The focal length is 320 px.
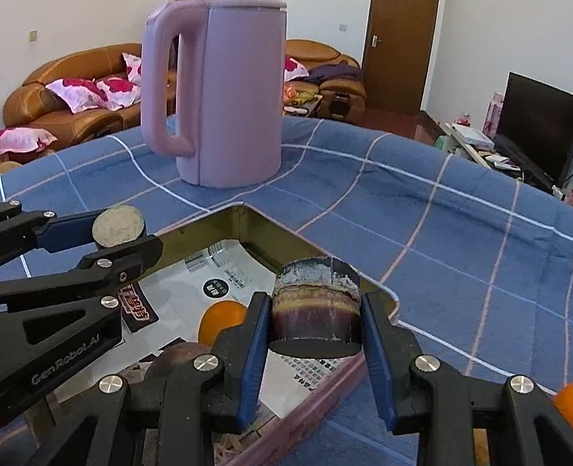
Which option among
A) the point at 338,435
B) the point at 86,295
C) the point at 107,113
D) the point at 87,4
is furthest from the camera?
the point at 87,4

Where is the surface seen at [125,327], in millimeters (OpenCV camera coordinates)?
(-110, 65, 194)

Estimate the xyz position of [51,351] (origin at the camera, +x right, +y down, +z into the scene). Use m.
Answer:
(-0.073, 0.037, 0.075)

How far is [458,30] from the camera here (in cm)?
261.6

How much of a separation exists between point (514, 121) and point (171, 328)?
6.648ft

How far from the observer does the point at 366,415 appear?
16.0 cm

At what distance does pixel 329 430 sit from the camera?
0.152 meters

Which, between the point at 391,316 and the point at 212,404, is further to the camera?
the point at 391,316

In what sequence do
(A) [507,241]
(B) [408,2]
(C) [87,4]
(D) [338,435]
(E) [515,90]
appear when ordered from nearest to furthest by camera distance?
(D) [338,435] < (A) [507,241] < (E) [515,90] < (C) [87,4] < (B) [408,2]

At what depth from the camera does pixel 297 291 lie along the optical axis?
0.109m

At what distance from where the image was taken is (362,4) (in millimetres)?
3221

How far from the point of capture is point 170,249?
225 millimetres

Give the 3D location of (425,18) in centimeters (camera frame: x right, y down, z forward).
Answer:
(172.9, -273.9, 316.8)

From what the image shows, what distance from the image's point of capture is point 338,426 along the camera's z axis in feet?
0.505

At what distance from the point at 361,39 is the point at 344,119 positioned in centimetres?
142.1

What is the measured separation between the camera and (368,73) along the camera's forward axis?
3718 mm

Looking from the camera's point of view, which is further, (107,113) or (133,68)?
(133,68)

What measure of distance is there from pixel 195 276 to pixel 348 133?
267mm

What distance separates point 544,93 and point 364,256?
5.511 ft

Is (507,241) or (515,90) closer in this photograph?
(507,241)

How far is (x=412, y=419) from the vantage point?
0.200ft

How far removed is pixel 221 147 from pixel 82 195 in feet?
0.571

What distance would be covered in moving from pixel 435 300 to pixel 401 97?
427.0 cm
